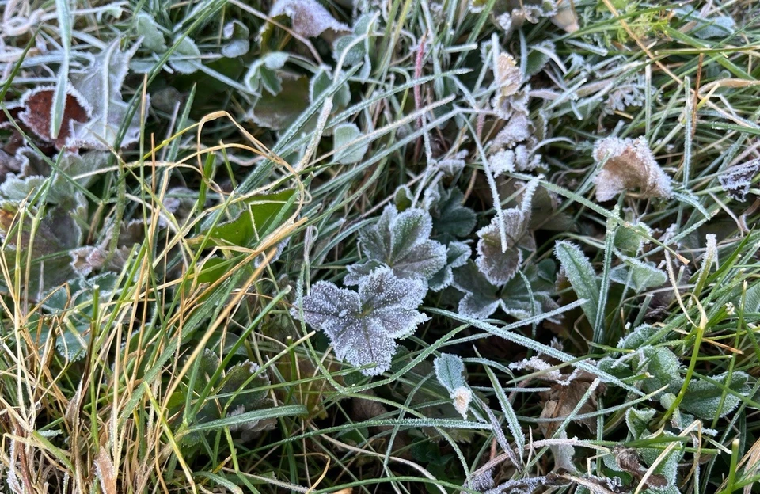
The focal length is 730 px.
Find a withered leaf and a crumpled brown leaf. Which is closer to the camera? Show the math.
Withered leaf: at (43, 114), depth ≈ 27.9 cm
Crumpled brown leaf: at (628, 169), depth ≈ 25.0 cm
Depths: 25.0 < 27.9
Closer to the camera: crumpled brown leaf
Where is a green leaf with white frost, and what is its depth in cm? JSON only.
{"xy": [579, 276], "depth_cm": 24.3}
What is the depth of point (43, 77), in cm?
29.3
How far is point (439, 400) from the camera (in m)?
0.237
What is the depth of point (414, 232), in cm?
25.5
